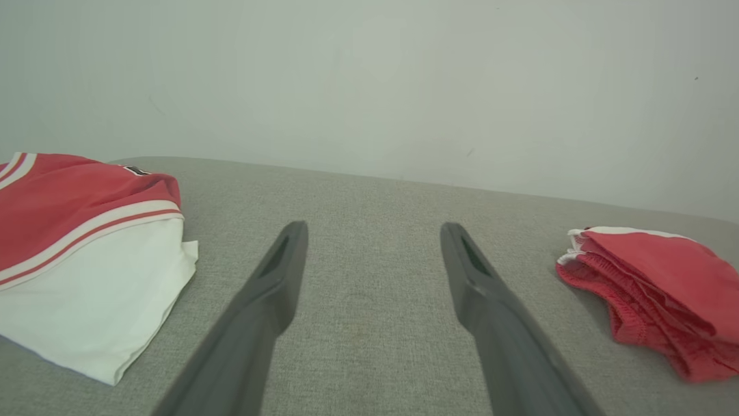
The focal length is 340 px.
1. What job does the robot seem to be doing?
Probably handling or folding clothes
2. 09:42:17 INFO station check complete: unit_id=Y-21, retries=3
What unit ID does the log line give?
Y-21
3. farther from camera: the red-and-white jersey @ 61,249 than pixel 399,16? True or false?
False.
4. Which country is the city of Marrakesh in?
Morocco
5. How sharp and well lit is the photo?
It is evenly lit but a bit hazy, and the gripper fingers are blurry.
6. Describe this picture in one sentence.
Two gripper fingers reach over a grey surface with red and white fabric items on the left and right, in front of a plain pale wall.
